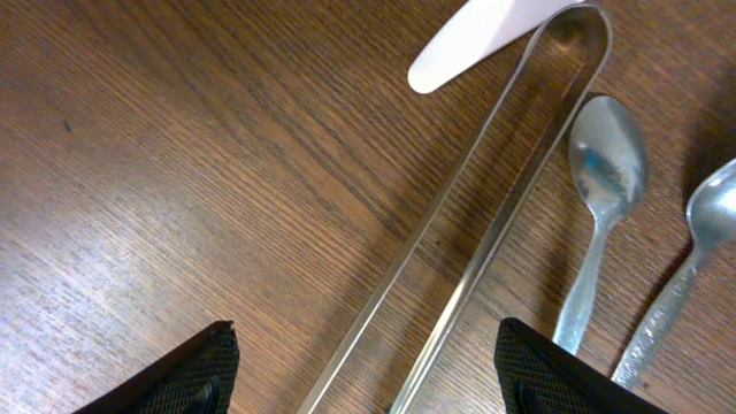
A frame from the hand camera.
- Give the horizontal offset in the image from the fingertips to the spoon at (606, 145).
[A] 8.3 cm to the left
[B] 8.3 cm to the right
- [B] 8.3 cm to the right
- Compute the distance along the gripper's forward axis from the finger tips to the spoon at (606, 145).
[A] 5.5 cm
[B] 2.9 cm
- [A] 5.5 cm
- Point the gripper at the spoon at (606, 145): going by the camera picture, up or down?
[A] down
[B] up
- [B] up
